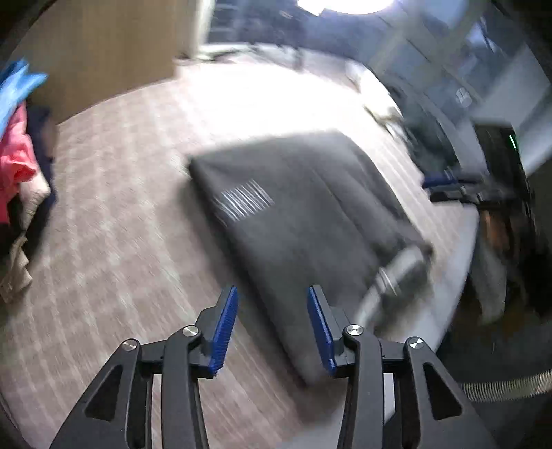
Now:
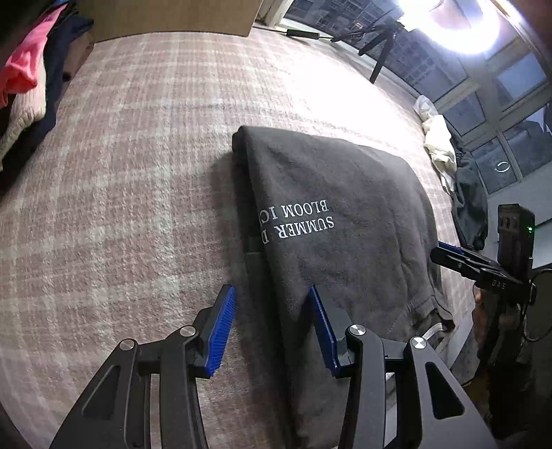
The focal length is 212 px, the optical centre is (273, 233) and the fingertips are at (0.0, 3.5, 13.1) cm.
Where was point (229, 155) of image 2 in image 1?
[189, 180]
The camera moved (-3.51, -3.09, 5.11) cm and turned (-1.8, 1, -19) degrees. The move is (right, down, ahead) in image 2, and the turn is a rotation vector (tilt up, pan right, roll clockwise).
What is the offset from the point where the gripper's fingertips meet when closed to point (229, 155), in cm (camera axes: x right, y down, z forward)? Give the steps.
In image 1: (189, 180)
Lens distortion: too large to triangulate
Estimated depth ≈ 15.7 cm
Right of the camera ≈ -3.5 cm
Down from the camera ≈ -6.2 cm
Offset = (right, down, depth) - fingertips = (-3.5, -6.2, 15.7) - (0.0, 3.5, 13.1) = (-3.5, -9.7, 2.6) cm
Between the fingers? no
